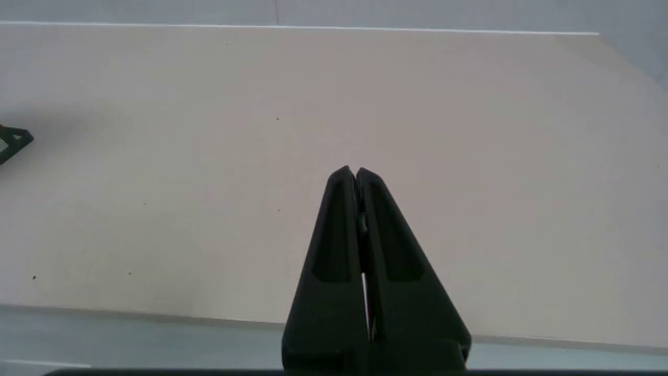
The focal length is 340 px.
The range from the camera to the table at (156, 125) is 42.2 centimeters.
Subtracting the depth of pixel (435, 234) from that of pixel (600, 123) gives 10.9 centimeters.
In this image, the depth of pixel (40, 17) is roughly 64.4 centimeters.
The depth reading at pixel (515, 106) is 45.4 centimeters.
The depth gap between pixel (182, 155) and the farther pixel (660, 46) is 22.9 centimeters.
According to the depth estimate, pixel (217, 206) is 34.1 centimeters from the camera.
